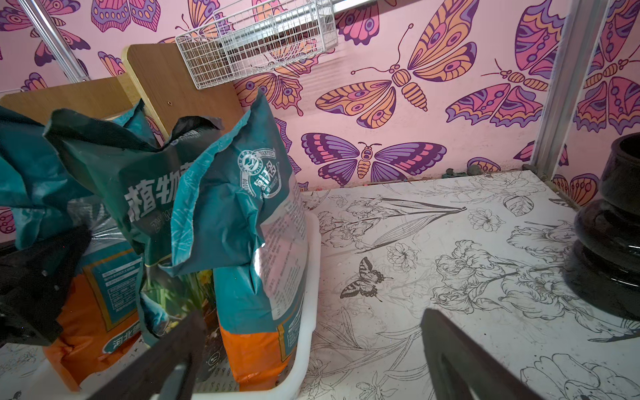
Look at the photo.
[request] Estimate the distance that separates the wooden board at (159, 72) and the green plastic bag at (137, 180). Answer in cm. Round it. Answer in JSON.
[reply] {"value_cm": 28}
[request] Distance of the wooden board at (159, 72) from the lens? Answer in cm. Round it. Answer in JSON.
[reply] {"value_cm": 36}
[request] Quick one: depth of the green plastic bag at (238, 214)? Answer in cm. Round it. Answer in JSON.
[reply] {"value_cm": 18}
